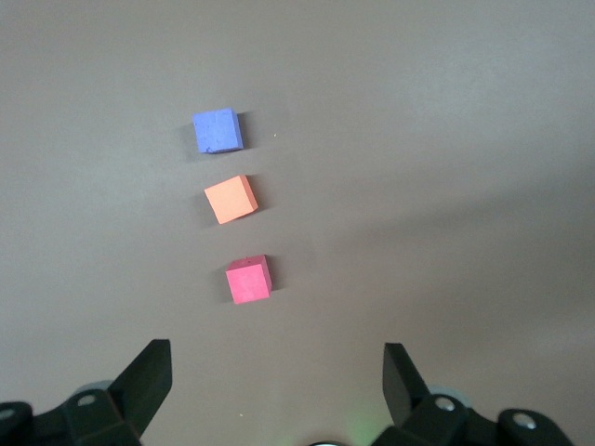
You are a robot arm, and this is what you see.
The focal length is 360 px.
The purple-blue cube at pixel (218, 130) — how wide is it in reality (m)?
About 0.068m across.
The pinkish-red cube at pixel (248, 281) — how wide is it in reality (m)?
About 0.069m across.
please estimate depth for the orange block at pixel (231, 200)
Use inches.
Approximately 22.0in.
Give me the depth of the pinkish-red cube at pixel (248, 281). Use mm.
Roughly 590mm from the viewpoint.
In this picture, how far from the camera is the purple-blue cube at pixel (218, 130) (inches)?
21.5in from the camera.
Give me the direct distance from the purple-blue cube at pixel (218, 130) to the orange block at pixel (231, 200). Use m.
Looks like 0.107m.
